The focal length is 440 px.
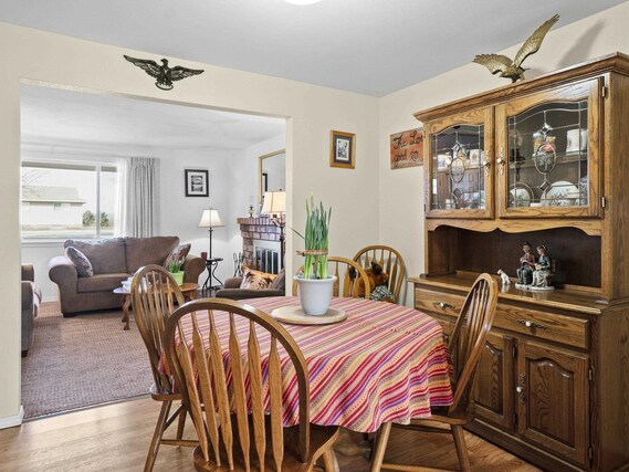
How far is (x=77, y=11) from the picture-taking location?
2347mm

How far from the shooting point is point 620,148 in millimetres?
1939

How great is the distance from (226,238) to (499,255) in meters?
5.50

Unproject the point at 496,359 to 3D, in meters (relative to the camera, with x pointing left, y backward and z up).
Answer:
(-0.96, -2.29, -0.65)

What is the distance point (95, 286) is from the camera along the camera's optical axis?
5503 millimetres

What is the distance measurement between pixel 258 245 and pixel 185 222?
1.70 metres

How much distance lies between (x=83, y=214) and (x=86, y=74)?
459cm

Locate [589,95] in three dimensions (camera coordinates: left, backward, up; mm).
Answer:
(-1249, -1964, 637)

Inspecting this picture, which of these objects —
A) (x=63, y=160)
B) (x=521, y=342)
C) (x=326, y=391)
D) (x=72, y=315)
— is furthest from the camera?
(x=63, y=160)

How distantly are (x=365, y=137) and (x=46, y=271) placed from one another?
523cm

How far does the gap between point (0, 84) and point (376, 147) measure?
272 centimetres

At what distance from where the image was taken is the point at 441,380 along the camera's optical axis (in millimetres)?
1679

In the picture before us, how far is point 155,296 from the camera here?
81.6 inches

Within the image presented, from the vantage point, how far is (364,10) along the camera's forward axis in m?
2.29

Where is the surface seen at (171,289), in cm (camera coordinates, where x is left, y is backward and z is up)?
(76, -235, -28)

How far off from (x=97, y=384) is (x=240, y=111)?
7.41 feet

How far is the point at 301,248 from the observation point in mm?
3532

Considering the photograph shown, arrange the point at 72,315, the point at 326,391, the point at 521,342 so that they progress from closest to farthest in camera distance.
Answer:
1. the point at 326,391
2. the point at 521,342
3. the point at 72,315

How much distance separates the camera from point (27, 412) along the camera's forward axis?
272 cm

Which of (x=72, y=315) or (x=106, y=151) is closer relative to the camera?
(x=72, y=315)

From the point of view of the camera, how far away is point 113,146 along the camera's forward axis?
6.65 m

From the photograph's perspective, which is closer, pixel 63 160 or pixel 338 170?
pixel 338 170

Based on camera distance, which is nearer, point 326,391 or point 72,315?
point 326,391
